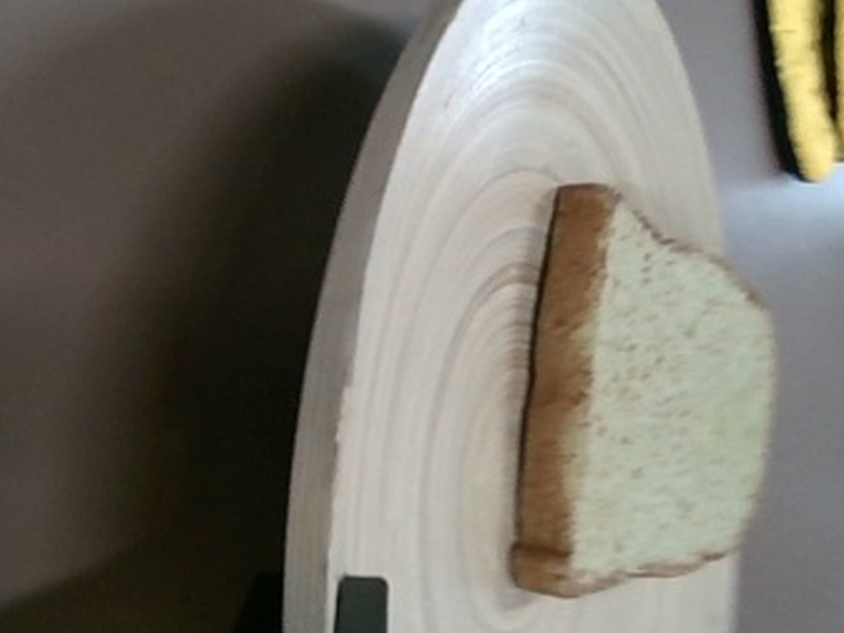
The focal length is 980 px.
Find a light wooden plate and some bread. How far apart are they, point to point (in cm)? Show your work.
Light wooden plate: at (536, 79), depth ≈ 24.4 cm
Bread: at (649, 415), depth ≈ 28.1 cm
Gap across the image ≈ 9.7 cm
Depth gap = 28.1 − 24.4 = 3.7 cm
Distance = √(gap across the image² + depth gap²) = √(9.7² + 3.7²) = 10.4 cm
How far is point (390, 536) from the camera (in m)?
0.219
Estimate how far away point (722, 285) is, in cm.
31.0
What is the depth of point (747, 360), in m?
0.326
